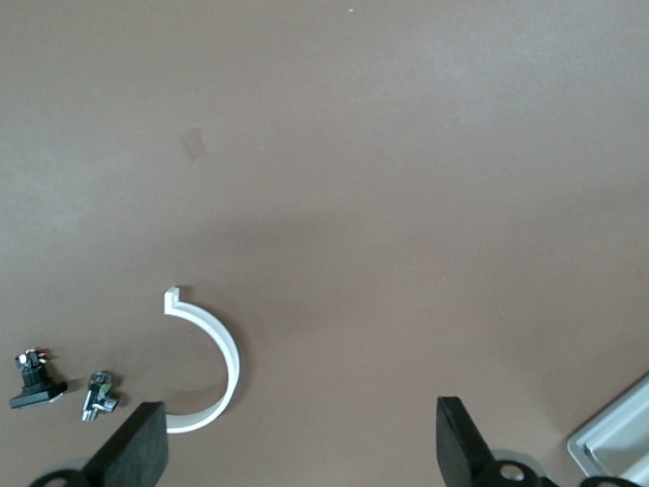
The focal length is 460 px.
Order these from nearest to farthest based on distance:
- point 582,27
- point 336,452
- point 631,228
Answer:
point 582,27 < point 631,228 < point 336,452

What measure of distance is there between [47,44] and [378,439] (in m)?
0.585

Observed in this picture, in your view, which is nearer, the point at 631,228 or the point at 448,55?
the point at 448,55

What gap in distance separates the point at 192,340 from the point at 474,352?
335mm

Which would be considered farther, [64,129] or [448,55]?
[64,129]

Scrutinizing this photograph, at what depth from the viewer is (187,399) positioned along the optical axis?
0.568 metres

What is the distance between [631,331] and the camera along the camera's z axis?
52.6cm

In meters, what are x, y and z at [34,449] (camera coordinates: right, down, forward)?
(-0.370, 0.263, 0.592)

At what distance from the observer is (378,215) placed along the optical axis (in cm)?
50.9

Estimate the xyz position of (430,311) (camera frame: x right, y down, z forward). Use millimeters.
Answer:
(123, 78, 531)

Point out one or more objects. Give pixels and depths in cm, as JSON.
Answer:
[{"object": "button", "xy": [100, 395], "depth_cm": 55.5}]

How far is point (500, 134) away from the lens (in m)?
0.484

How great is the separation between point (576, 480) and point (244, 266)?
49.4 centimetres

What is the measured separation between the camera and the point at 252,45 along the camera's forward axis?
0.475 meters

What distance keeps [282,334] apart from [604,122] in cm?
42.5

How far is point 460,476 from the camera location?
0.122 m

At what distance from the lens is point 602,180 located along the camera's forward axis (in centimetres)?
49.0

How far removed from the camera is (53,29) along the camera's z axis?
0.480 m
